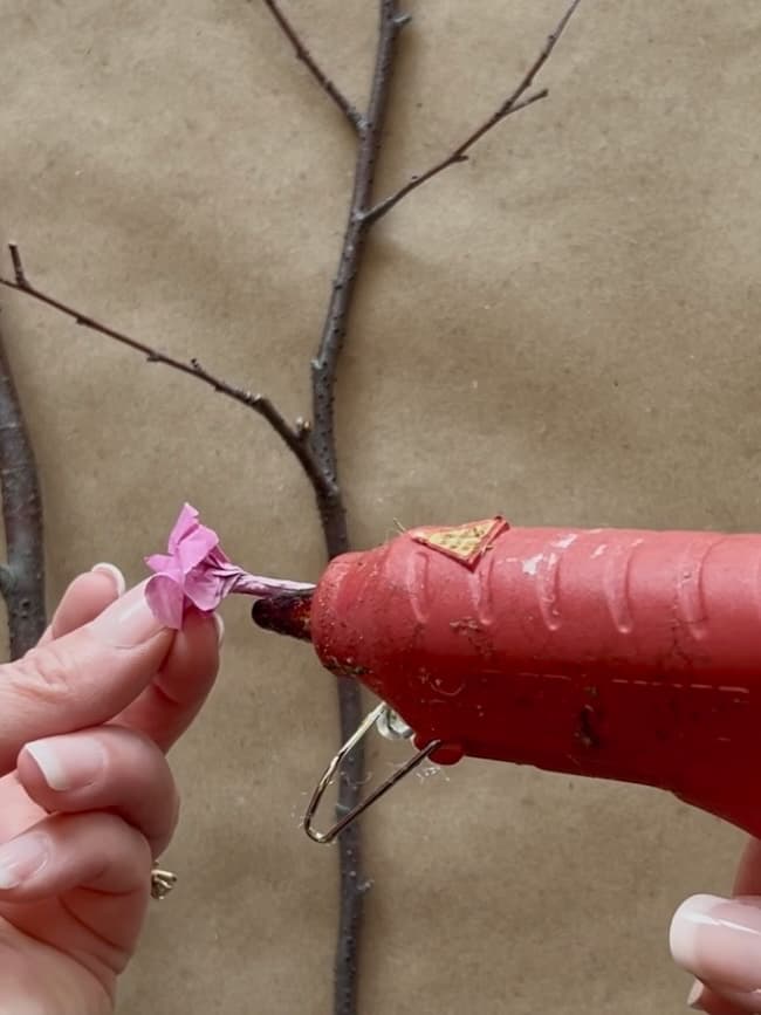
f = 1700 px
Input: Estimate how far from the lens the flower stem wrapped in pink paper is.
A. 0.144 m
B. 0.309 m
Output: B
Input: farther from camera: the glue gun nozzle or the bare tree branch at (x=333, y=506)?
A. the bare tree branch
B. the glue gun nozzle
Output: A
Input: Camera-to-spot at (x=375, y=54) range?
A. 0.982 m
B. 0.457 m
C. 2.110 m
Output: B
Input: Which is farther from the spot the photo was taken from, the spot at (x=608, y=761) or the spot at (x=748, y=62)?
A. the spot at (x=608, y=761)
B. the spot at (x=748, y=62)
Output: B
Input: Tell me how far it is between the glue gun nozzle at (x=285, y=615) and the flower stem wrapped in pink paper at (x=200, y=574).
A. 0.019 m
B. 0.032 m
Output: A
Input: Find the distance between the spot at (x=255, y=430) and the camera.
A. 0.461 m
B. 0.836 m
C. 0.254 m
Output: A
